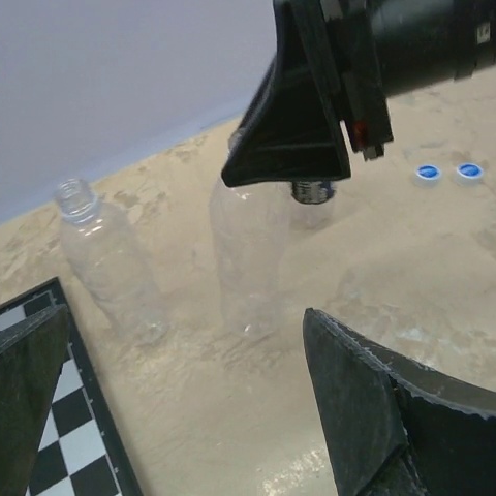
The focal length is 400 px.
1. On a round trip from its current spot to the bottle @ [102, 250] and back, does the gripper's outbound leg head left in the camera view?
yes
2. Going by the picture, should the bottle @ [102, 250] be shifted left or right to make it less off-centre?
right
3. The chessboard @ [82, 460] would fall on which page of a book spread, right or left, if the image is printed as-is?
left
